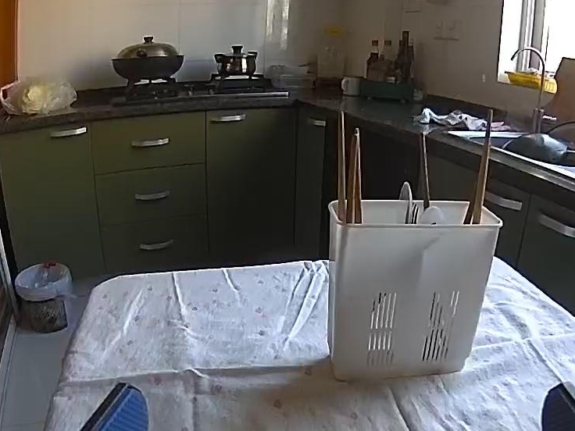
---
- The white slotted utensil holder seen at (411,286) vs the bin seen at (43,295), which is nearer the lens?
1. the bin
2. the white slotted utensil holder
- 2
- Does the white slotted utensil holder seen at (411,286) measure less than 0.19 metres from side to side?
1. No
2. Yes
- 2
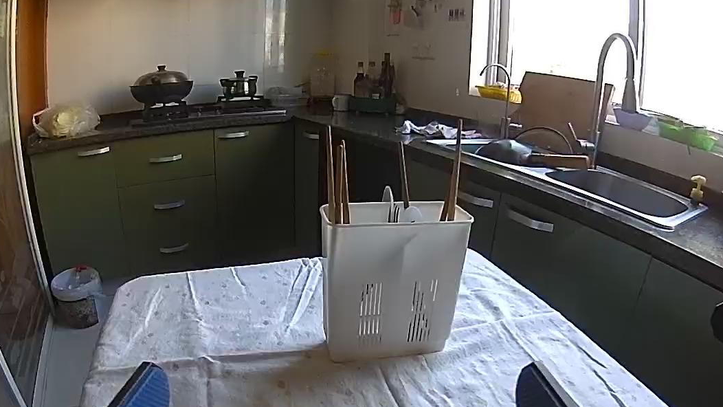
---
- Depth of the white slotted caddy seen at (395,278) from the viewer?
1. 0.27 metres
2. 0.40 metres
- 2
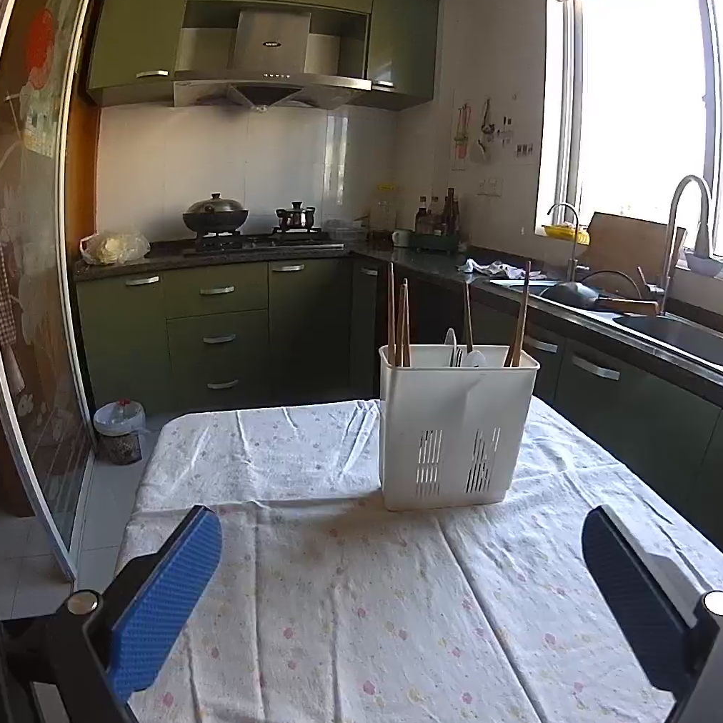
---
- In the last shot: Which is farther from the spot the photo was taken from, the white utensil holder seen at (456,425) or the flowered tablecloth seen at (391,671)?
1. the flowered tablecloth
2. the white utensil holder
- 2
